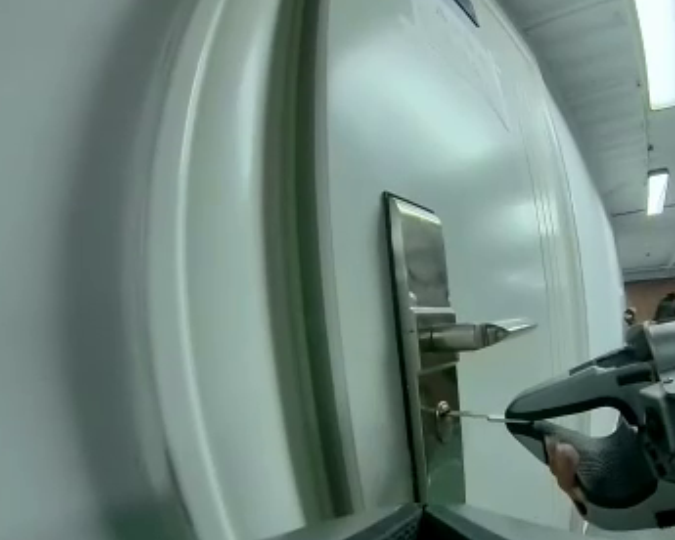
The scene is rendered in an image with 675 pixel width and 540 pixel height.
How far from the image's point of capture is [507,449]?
1.011 feet

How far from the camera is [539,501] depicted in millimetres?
353

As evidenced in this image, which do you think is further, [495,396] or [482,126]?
[482,126]

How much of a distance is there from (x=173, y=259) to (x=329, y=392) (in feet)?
0.403

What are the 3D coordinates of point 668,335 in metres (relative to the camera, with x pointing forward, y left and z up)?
(0.099, -0.181, -0.022)

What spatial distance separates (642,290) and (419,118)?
18.666 ft

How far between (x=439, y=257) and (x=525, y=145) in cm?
56.1

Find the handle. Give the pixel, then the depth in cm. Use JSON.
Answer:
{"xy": [468, 331], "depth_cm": 21.1}

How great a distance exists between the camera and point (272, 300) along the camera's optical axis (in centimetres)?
19.0

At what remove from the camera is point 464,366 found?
0.910ft

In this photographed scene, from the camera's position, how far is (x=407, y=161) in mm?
290

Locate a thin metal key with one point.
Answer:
(478, 417)

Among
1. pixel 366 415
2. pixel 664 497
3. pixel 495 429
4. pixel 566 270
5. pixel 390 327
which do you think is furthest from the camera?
pixel 566 270

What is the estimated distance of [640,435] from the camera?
93 mm

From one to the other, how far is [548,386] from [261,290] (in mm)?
201

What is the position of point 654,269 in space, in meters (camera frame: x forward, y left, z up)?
(3.186, -4.968, 0.438)

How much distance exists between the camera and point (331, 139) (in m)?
0.235

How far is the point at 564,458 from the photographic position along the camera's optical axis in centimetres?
11.1

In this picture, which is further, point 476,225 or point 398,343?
point 476,225
